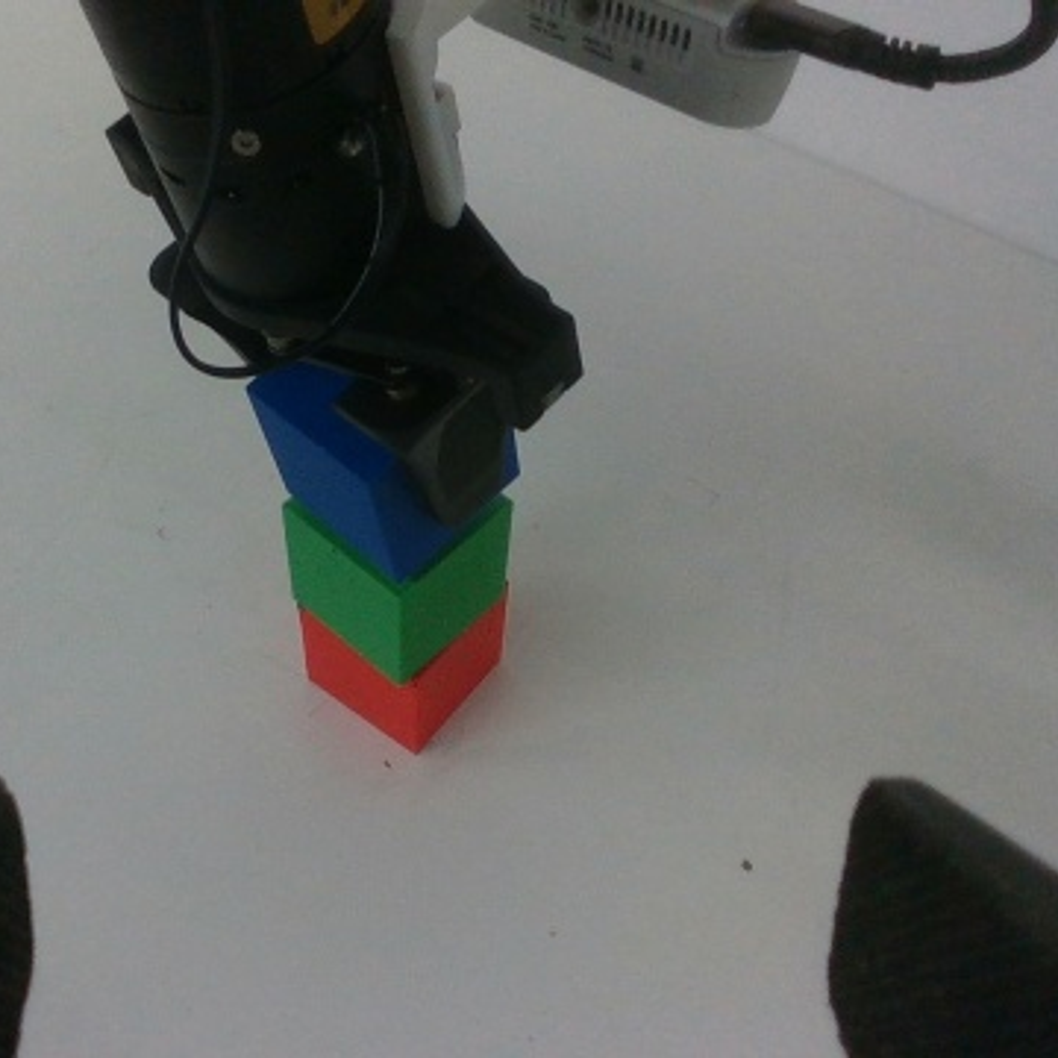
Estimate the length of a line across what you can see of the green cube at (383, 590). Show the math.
Real size ≈ 6.6 cm
Edge pixels: (296, 592), (502, 589)
Size in pixels = √((502 − 296)² + (592 − 589)²) = 206 px
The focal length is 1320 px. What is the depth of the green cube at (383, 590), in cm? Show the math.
Depth = focal length × real size ÷ size in pixels = 1320 × 6.6 ÷ 206 = 42.3 cm
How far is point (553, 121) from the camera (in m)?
0.677
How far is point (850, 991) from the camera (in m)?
0.115
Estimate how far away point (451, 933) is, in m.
0.417
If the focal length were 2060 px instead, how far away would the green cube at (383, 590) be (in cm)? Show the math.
Depth = focal length × real size ÷ size in pixels = 2060 × 6.6 ÷ 206 = 66.0 cm
